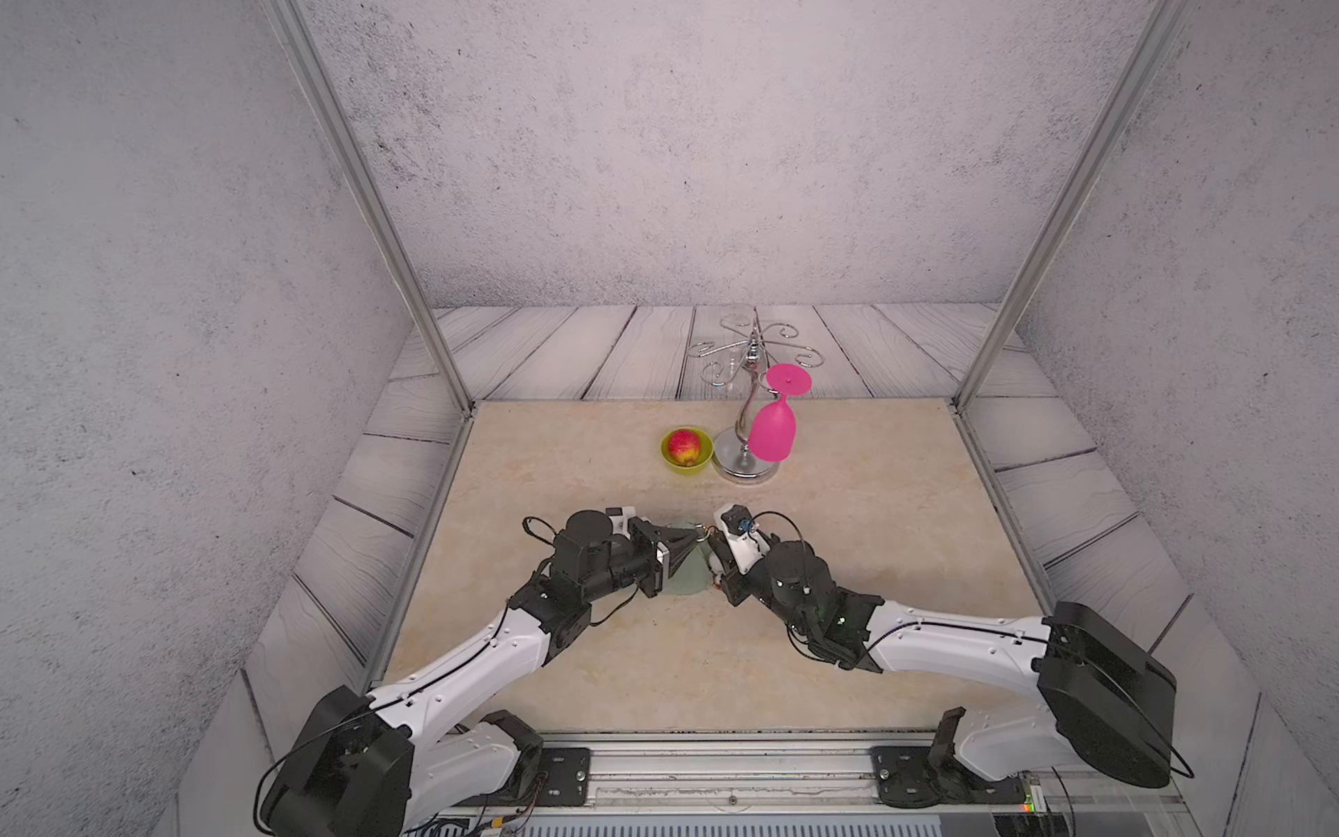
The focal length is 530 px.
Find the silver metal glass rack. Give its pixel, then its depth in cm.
(752, 342), 90.6 cm
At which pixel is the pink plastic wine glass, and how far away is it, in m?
(773, 427), 0.911 m
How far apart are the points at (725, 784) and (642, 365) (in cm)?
81.0
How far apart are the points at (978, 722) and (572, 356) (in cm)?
96.5
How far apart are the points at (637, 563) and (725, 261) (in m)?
0.608
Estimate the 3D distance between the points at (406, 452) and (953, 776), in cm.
103.4
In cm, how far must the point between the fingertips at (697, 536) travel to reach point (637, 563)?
11.8
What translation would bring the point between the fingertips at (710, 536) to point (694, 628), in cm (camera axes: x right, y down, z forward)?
-2.4, 17.0, 8.6
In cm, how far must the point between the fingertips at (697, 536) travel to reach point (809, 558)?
20.8
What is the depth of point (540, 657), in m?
0.574
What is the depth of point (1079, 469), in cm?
91.5
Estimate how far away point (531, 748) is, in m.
0.652
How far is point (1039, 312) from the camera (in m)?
1.014
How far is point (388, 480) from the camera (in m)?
0.967
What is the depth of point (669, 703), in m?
0.819
